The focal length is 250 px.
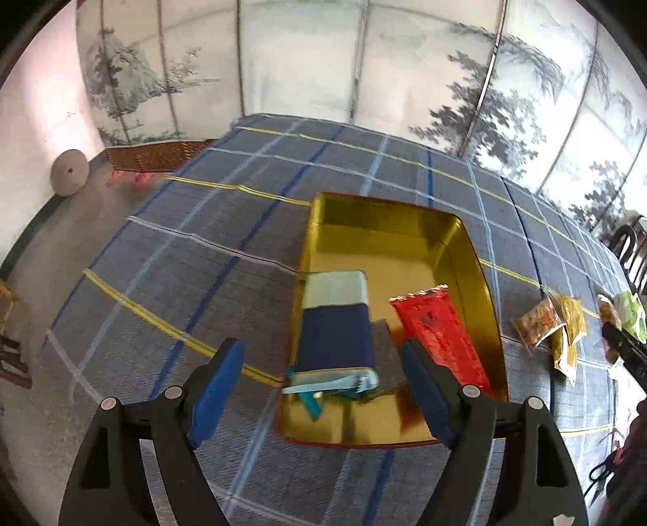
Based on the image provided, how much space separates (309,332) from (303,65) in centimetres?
103.6

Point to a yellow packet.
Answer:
(570,336)

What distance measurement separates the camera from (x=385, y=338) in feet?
0.62

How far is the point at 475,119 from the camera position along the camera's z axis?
688 millimetres

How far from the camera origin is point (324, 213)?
275 millimetres

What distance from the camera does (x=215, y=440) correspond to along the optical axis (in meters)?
0.15

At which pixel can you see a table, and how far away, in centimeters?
(227,227), 28.7 centimeters

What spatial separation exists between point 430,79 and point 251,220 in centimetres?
88.7

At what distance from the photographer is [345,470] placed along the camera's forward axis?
148 mm

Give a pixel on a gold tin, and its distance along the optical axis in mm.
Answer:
(465,251), 242 mm

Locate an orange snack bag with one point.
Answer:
(540, 322)

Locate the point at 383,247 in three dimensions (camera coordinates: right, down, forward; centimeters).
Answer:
(7.0, -3.2, 28.2)

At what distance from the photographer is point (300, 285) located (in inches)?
7.69

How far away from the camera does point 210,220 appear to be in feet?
0.96

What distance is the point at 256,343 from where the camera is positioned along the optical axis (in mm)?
206

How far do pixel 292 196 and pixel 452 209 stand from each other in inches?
9.73

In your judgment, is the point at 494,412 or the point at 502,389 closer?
the point at 494,412

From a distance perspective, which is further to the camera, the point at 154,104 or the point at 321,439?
the point at 154,104

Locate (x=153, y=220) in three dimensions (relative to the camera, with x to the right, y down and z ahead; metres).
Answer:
(-0.241, -0.078, 0.290)

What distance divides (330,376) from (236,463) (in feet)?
0.35

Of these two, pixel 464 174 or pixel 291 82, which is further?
pixel 291 82

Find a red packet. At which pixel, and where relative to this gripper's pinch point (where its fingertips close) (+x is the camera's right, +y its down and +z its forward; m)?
(439, 336), offset (0.090, 0.012, 0.042)

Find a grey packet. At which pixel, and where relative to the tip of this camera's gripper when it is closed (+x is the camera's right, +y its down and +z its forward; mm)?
(386, 356), offset (49, 28, 49)
